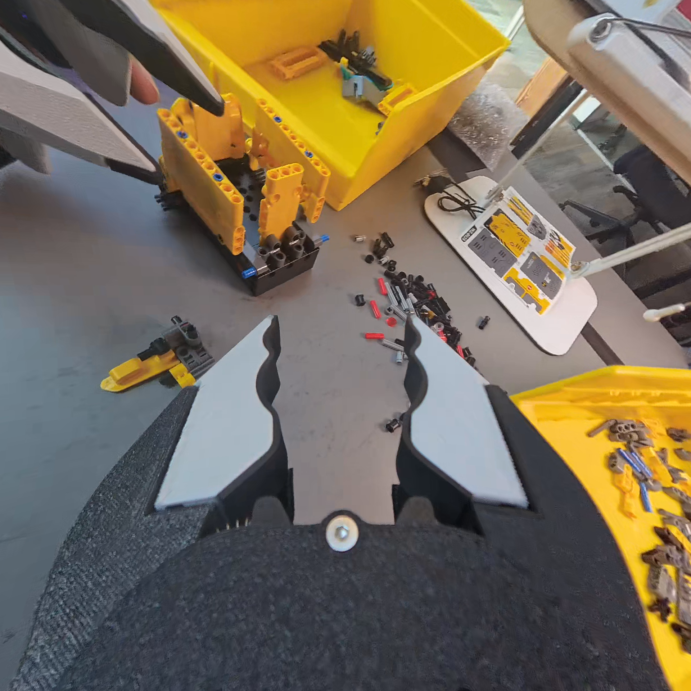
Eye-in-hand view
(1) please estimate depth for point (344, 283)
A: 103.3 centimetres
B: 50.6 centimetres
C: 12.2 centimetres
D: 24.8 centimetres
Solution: D
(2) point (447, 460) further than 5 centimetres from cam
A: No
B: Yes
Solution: B
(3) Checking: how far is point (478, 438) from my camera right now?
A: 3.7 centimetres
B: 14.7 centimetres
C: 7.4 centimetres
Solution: C
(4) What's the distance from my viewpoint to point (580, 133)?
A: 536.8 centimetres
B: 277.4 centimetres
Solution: B
